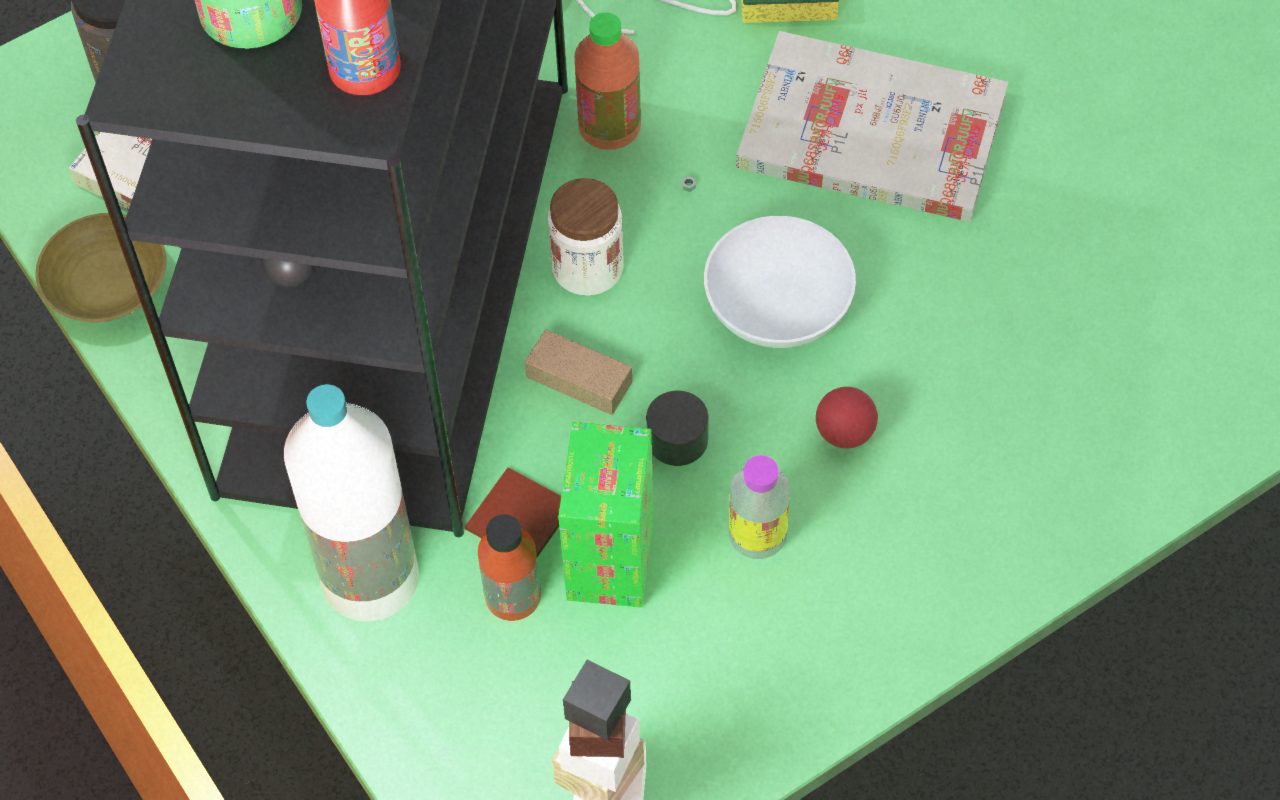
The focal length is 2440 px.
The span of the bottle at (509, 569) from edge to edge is 0.05 m.
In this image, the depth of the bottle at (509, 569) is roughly 2.08 m.
